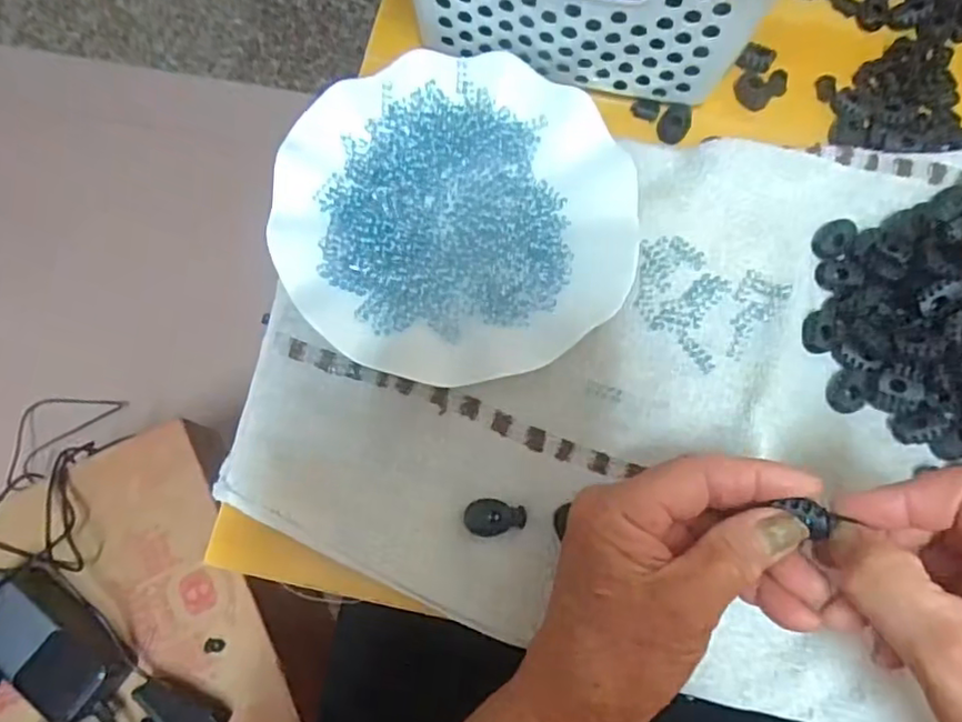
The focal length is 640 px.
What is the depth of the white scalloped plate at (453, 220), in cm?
33.8
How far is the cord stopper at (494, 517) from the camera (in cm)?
30.4
